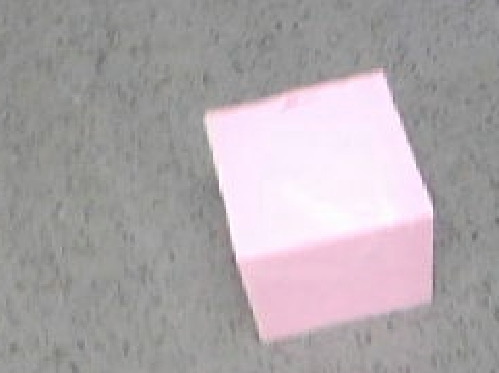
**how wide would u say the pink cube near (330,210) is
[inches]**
About 2.4 in, judging by the image.

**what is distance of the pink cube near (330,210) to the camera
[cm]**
The pink cube near (330,210) sits about 31.0 cm away.

